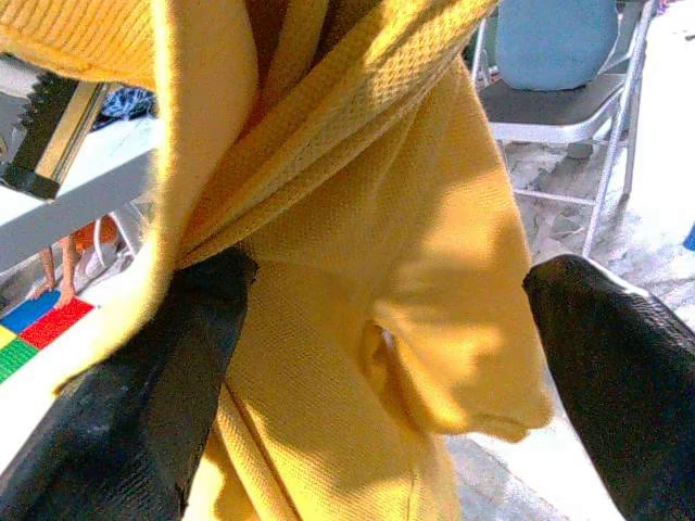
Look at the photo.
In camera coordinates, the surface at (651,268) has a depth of 96.9 cm.
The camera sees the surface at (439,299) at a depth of 13.6 cm.
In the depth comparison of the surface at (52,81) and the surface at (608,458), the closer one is the surface at (608,458).
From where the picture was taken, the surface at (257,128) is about 6.5 cm away.
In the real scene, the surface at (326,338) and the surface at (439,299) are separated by 4.0 cm, point to point.
